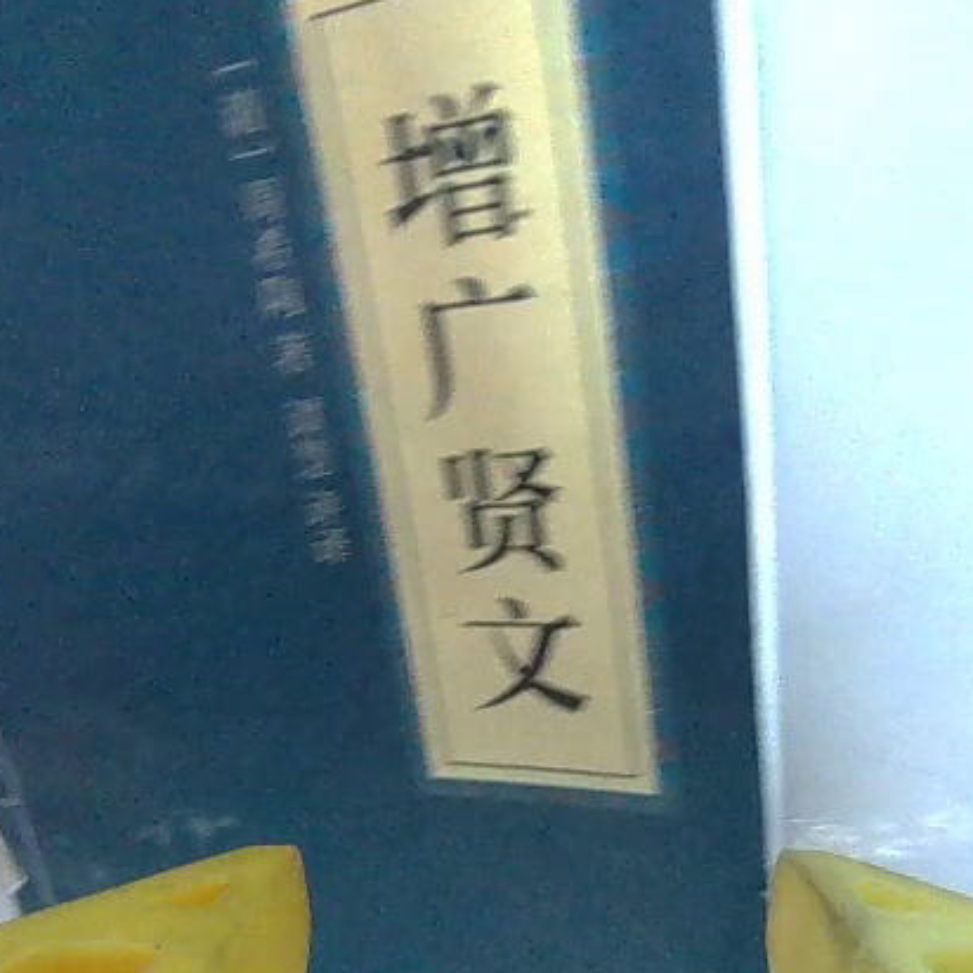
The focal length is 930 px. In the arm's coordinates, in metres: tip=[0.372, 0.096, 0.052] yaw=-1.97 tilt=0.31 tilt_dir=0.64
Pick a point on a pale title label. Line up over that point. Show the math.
Pale title label: pixel (445, 100)
Spot straight below the gripper: (591, 774)
Error right in the picture ~ -0.016 m
Error up in the picture ~ 0.078 m
Picture right, in the arm's axes = (cos(yaw), sin(yaw)) = (cos(-1.97), sin(-1.97)) = (-0.389, -0.921)
Picture up, in the arm's axes = (-sin(yaw), cos(yaw)) = (0.921, -0.389)
Move = error right * picture right + error up * picture up = -0.016 * (-0.389, -0.921) + 0.078 * (0.921, -0.389) = (0.078, -0.016) m
Target = tip + move = (0.372, 0.096) + (0.078, -0.016) = (0.450, 0.080) m
Length of the move = sqrt(0.078**2 + (-0.016)**2) = 0.080 m
Already lined up (within 0.02 m)? 0.080 >= 0.02, so no
